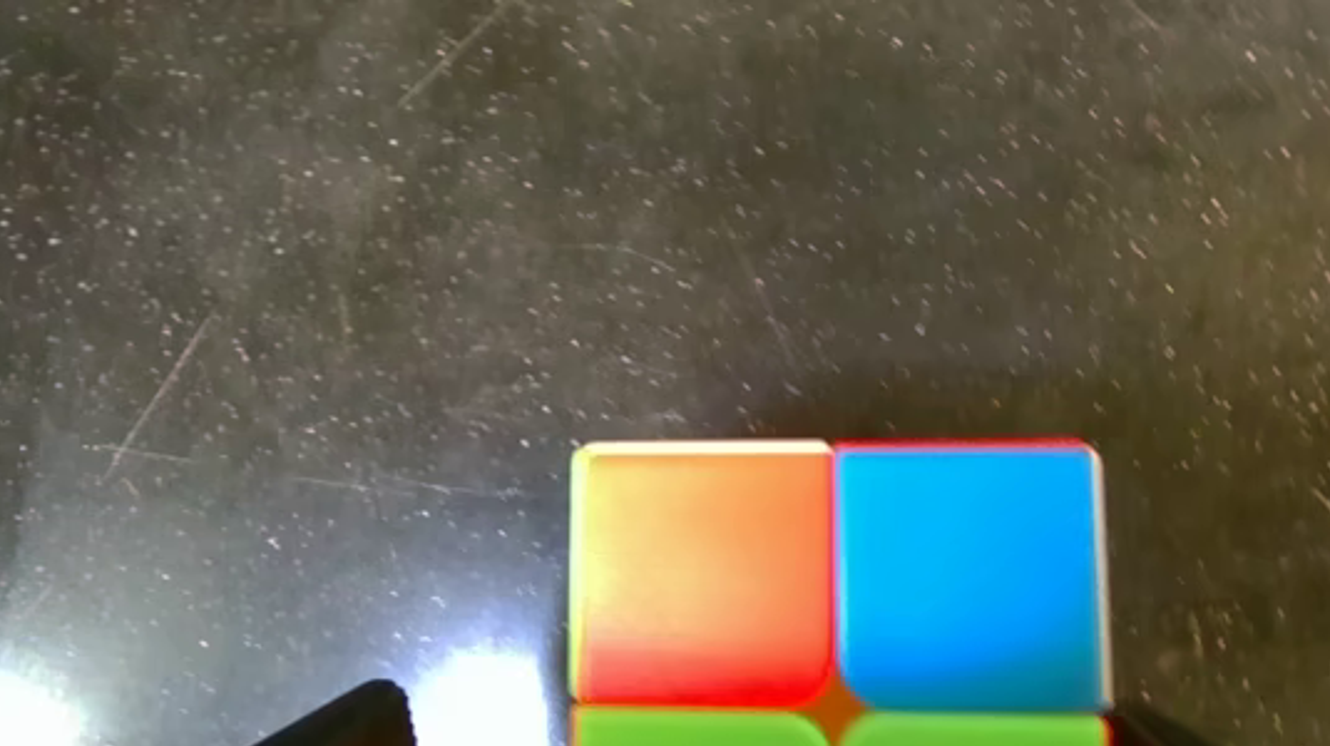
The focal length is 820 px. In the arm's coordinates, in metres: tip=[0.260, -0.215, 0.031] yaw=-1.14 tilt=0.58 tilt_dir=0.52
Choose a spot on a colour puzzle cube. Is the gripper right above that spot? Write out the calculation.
Colour puzzle cube: pixel (836, 672)
Spot straight below the gripper: (753, 705)
Error right in the image ≈ 0.010 m
Error up in the image ≈ 0.009 m
Image right, in the arm's axes = (cos(yaw), sin(yaw)) = (cos(-1.14), sin(-1.14)) = (0.418, -0.909)
Image up, in the arm's axes = (-sin(yaw), cos(yaw)) = (0.909, 0.418)
Move = error right · image right + error up · image up = 0.010 · (0.418, -0.909) + 0.009 · (0.909, 0.418) = (0.012, -0.005) m
New position = tip + move = (0.260, -0.215) + (0.012, -0.005) = (0.272, -0.220) m
Length of the move = √(0.012² + (-0.005)²) = 0.013 m
Lined up (within 0.02 m)? 0.013 < 0.02, so yes
